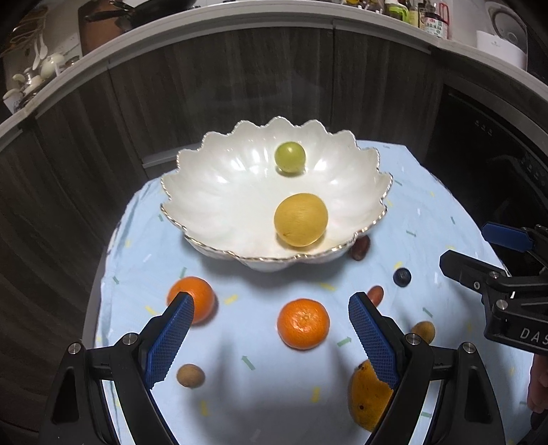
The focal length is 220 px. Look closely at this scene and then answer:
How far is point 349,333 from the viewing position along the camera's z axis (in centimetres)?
17.9

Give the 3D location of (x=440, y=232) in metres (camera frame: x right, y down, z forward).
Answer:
(0.238, 0.011, 0.248)

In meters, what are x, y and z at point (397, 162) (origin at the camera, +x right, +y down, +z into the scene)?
(0.238, -0.119, 0.365)

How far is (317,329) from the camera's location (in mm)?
160

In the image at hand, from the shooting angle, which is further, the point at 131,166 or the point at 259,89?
the point at 131,166

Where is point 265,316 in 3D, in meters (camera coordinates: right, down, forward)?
(-0.008, 0.090, 0.197)

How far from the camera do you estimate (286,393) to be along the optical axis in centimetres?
14.4

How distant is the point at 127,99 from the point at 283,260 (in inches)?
23.57

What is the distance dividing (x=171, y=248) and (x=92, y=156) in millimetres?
565

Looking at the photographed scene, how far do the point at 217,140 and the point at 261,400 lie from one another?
352mm

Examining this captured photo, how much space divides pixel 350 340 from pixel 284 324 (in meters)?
0.069

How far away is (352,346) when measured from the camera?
17.0cm

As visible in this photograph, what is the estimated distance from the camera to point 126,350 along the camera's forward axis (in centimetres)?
5.7

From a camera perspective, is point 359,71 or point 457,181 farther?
point 457,181

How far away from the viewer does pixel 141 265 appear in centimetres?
23.6

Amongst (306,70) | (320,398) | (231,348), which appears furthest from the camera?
(306,70)

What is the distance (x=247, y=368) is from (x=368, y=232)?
0.687 ft

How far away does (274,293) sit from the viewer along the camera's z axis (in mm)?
213

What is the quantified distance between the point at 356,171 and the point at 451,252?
0.690 feet

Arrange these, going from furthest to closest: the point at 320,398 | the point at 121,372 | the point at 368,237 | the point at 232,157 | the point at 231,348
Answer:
the point at 232,157 > the point at 368,237 > the point at 231,348 > the point at 320,398 > the point at 121,372

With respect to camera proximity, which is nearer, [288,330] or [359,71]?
[288,330]

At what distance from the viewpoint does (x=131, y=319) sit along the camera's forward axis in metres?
0.187

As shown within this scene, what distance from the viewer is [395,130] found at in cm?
62.9
